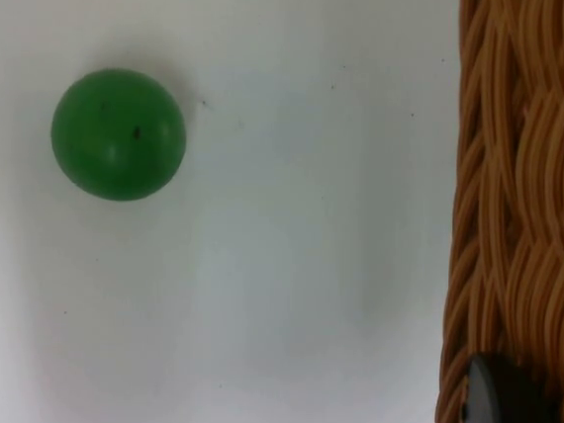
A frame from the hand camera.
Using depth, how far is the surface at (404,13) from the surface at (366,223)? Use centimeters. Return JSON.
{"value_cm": 10.0}
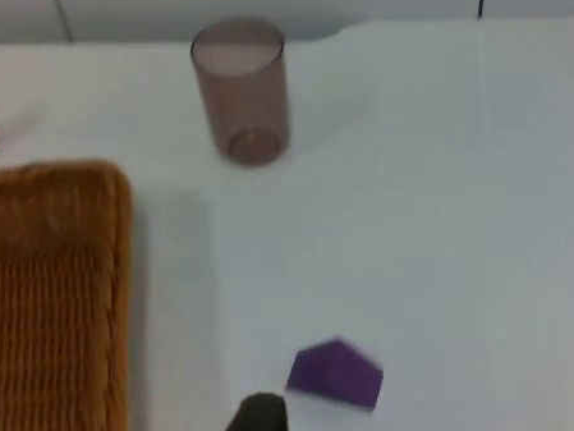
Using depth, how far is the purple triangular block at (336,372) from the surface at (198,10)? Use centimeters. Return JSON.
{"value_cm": 43.4}
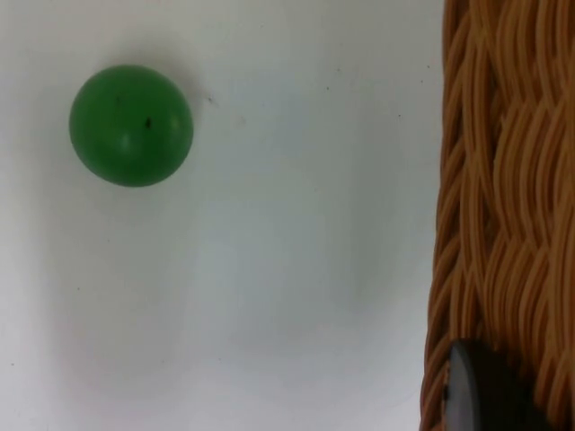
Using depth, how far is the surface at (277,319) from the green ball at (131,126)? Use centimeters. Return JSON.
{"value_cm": 12.8}
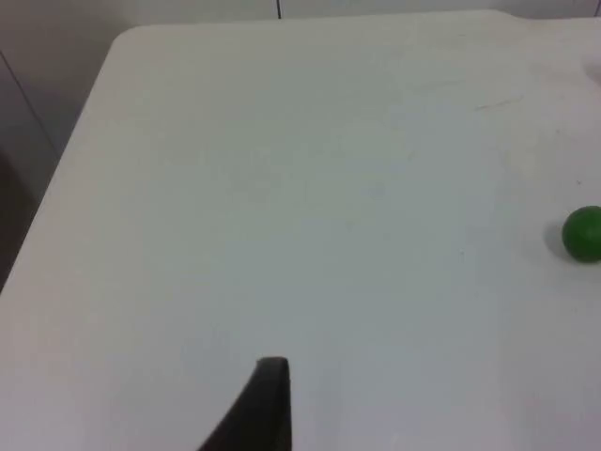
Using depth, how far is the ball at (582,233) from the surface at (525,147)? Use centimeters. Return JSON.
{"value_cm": 13.7}
